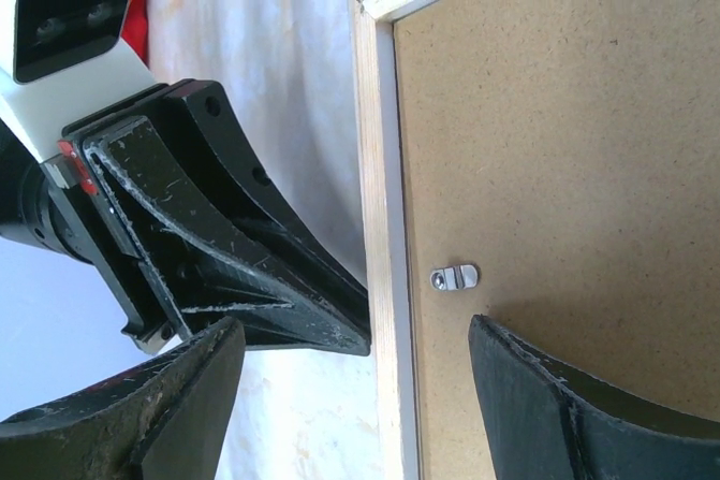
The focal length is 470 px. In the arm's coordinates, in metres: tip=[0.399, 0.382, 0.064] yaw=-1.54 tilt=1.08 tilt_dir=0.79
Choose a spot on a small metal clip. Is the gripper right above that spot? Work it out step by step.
Small metal clip: pixel (453, 278)
Going straight down, the gripper lands at: (427, 308)
Error right in the picture ≈ 0.013 m
Error up in the picture ≈ 0.014 m
Picture right, in the arm's axes = (cos(yaw), sin(yaw)) = (cos(-1.54), sin(-1.54)) = (0.031, -1.000)
Picture up, in the arm's axes = (-sin(yaw), cos(yaw)) = (1.000, 0.031)
Move = error right × picture right + error up × picture up = 0.013 × (0.031, -1.000) + 0.014 × (1.000, 0.031) = (0.014, -0.013) m
Target = tip + move = (0.399, 0.382) + (0.014, -0.013) = (0.413, 0.369) m
Length of the move = √(0.014² + (-0.013)²) = 0.019 m
Lined up (within 0.02 m)? 0.019 < 0.02, so yes
